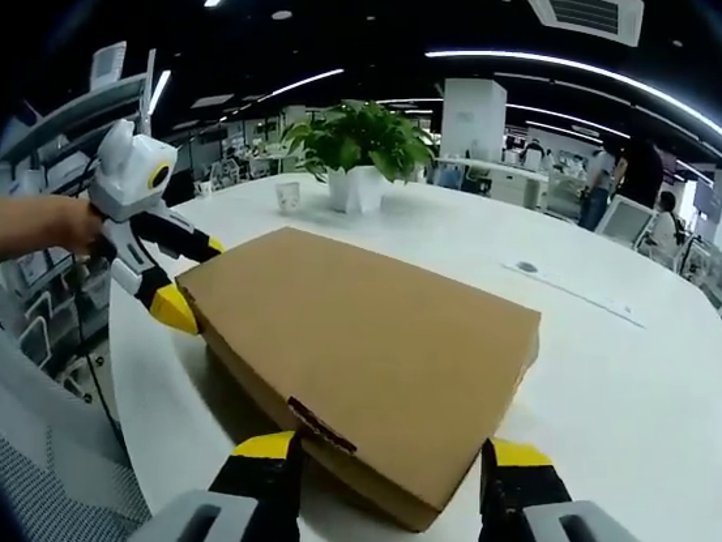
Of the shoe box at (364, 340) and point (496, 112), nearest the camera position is the shoe box at (364, 340).
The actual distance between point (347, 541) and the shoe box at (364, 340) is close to 0.4 ft.
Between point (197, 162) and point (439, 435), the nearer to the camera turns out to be point (439, 435).
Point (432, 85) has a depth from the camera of 15.8 ft.
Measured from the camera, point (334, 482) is 0.5 ft away.
